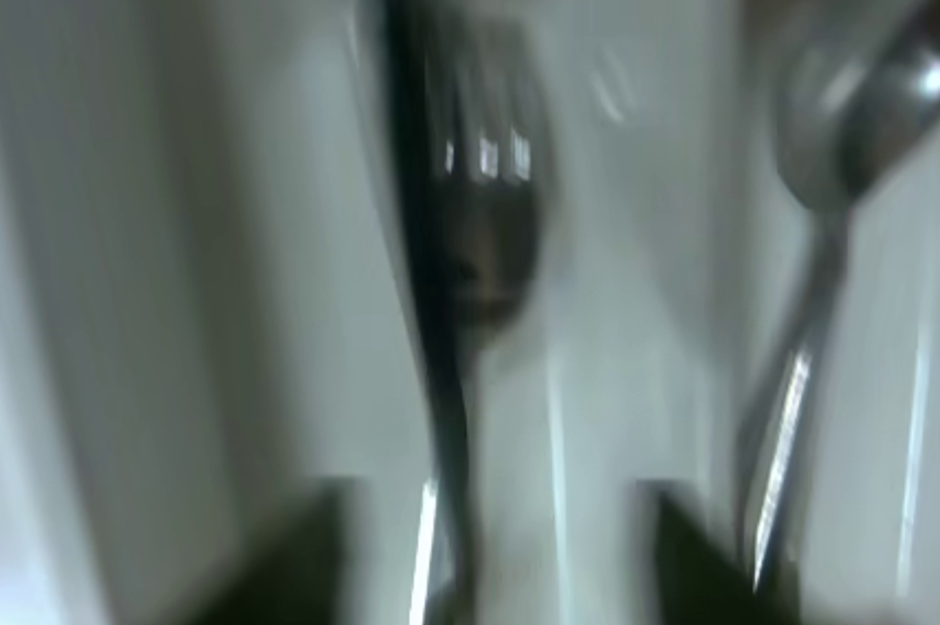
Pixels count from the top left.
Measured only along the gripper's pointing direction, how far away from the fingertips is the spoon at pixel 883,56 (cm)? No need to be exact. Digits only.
8

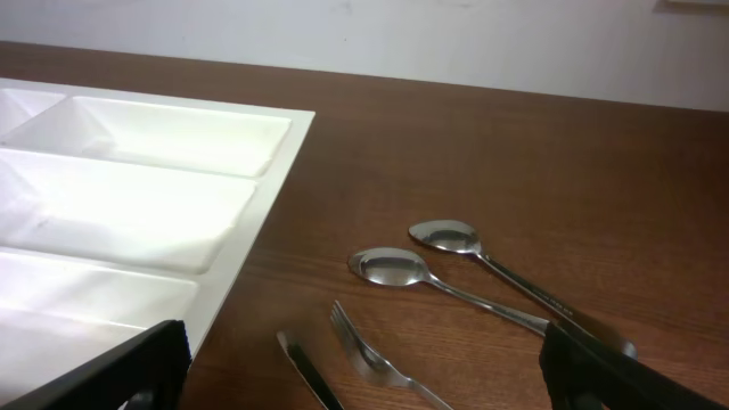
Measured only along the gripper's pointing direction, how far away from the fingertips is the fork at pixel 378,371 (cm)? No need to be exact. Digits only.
10

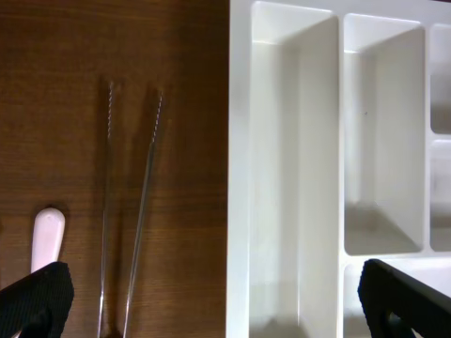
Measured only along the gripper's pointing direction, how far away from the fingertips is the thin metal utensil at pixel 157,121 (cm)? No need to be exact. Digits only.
18

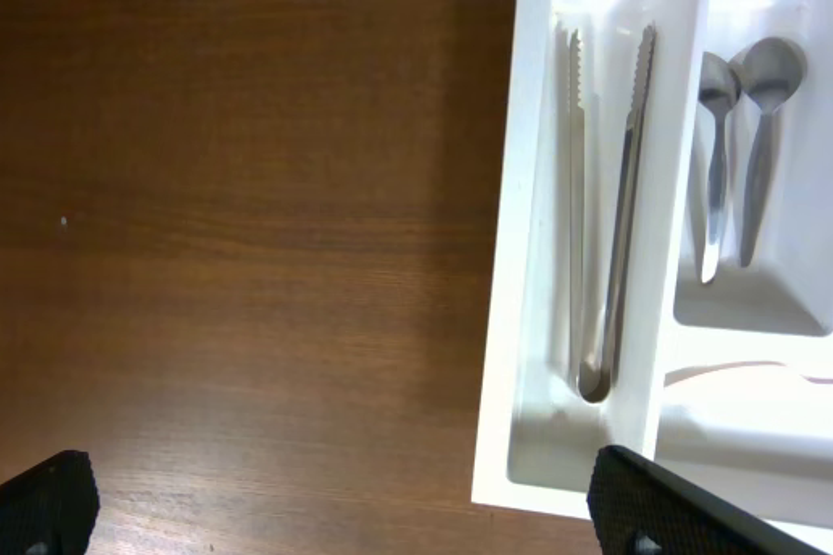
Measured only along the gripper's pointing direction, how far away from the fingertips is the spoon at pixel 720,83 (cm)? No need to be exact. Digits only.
26

